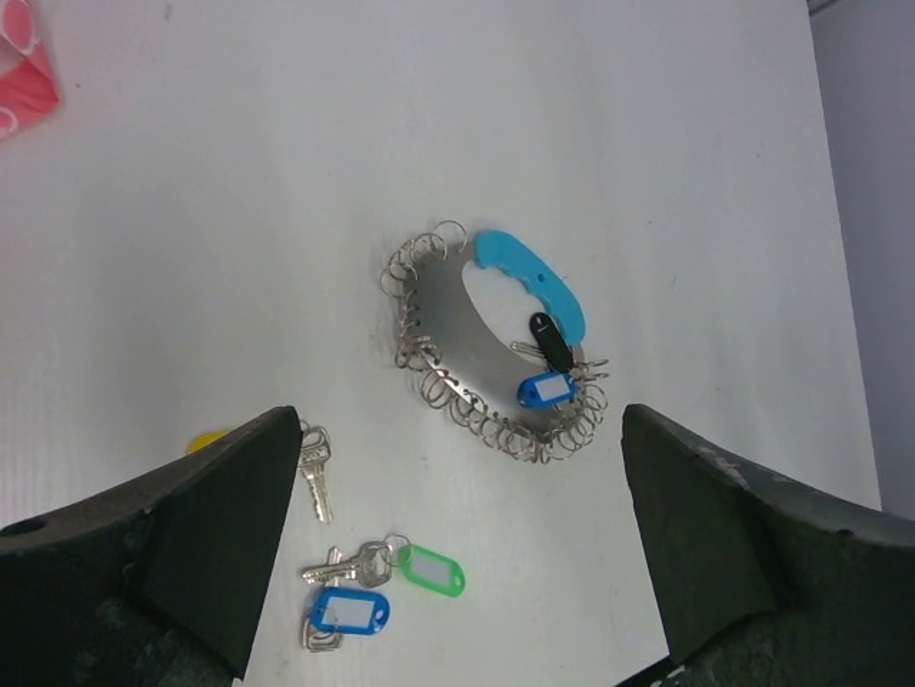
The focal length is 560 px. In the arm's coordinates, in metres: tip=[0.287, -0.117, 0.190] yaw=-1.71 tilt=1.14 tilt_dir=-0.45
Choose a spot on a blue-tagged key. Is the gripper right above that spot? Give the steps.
Blue-tagged key: pixel (348, 611)
Going straight down, the gripper lands at: (276, 427)
Offset right in the image ~ 0.043 m
Offset up in the image ~ -0.100 m
Image right, in the arm's axes = (cos(yaw), sin(yaw)) = (cos(-1.71), sin(-1.71)) = (-0.139, -0.990)
Image up, in the arm's axes = (-sin(yaw), cos(yaw)) = (0.990, -0.139)
Move = offset right * image right + offset up * image up = 0.043 * (-0.139, -0.990) + (-0.100) * (0.990, -0.139) = (-0.105, -0.029) m
Target = tip + move = (0.287, -0.117) + (-0.105, -0.029) = (0.182, -0.146) m
Distance to move = sqrt((-0.105)**2 + (-0.029)**2) = 0.109 m
Lined up (within 0.02 m)? 0.109 >= 0.02, so no
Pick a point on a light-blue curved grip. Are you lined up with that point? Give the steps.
Light-blue curved grip: pixel (496, 249)
Going straight down, the gripper lands at: (276, 427)
Offset right in the image ~ 0.143 m
Offset up in the image ~ 0.122 m
Image right, in the arm's axes = (cos(yaw), sin(yaw)) = (cos(-1.71), sin(-1.71)) = (-0.139, -0.990)
Image up, in the arm's axes = (-sin(yaw), cos(yaw)) = (0.990, -0.139)
Move = offset right * image right + offset up * image up = 0.143 * (-0.139, -0.990) + 0.122 * (0.990, -0.139) = (0.101, -0.159) m
Target = tip + move = (0.287, -0.117) + (0.101, -0.159) = (0.388, -0.276) m
Distance to move = sqrt(0.101**2 + (-0.159)**2) = 0.188 m
Lined up (within 0.02 m)? 0.188 >= 0.02, so no
